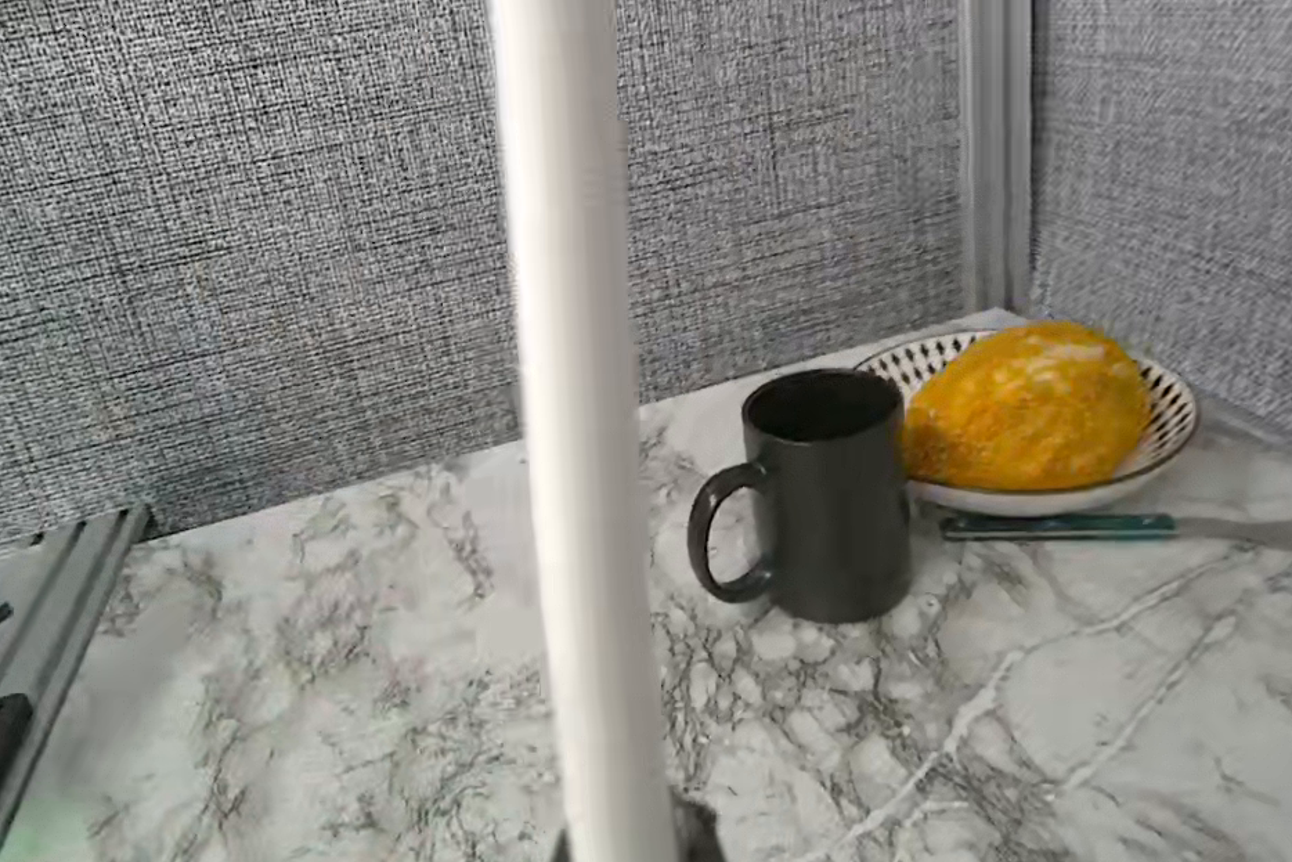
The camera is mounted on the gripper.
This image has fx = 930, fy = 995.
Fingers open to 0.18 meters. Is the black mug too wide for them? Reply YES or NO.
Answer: NO
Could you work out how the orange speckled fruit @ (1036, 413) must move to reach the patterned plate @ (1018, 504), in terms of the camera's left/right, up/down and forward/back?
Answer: left by 0.014 meters, down by 0.045 meters, back by 0.011 meters
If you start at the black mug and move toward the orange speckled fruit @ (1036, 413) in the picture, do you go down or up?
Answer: up
